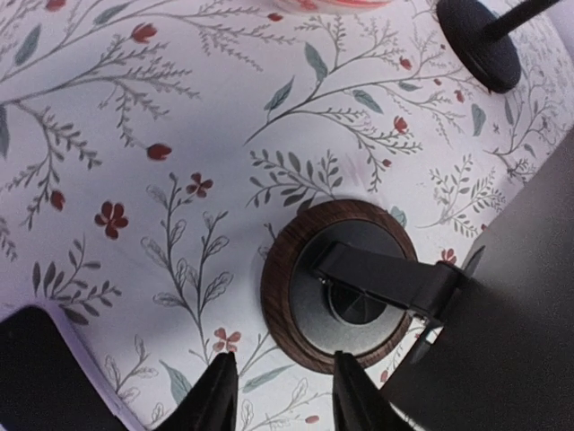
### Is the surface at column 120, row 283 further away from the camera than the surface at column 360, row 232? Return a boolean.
false

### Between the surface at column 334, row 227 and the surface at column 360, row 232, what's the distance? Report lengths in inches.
0.6 inches

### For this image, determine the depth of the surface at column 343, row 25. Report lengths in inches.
About 7.1 inches from the camera.

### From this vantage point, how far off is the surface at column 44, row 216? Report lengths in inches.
About 4.6 inches.

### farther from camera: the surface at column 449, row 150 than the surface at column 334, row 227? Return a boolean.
true

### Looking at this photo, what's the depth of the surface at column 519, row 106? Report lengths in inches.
Depth: 9.3 inches.

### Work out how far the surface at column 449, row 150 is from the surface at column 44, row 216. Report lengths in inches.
The distance is about 9.8 inches.

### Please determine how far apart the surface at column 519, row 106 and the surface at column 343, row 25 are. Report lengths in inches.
They're about 8.2 inches apart.

